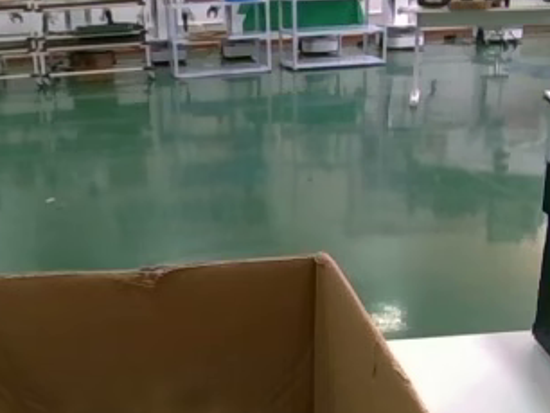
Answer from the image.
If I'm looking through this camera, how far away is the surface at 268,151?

4.12 m

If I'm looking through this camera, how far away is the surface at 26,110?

5.18 m

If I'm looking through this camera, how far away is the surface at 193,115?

4.95 m

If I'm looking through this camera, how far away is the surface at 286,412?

0.48 m

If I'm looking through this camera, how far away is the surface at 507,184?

3.56 m

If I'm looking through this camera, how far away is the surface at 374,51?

6.56 m

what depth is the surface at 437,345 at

0.66 m

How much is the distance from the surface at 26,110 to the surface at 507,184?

3.45 m

